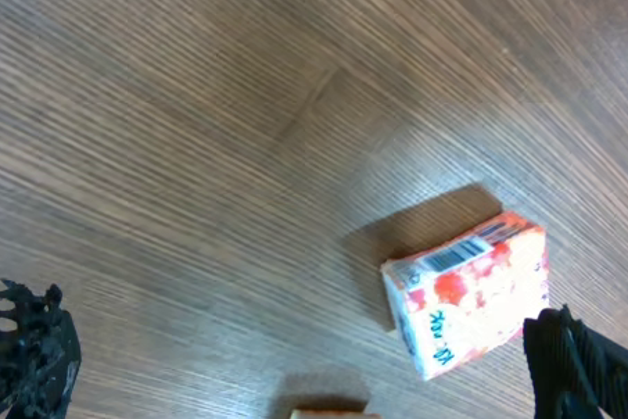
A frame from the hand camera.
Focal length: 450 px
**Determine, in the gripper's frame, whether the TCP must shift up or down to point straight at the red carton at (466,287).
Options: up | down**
down

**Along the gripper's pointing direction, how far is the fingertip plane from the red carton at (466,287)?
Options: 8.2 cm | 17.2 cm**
8.2 cm

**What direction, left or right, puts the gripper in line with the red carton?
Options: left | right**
right

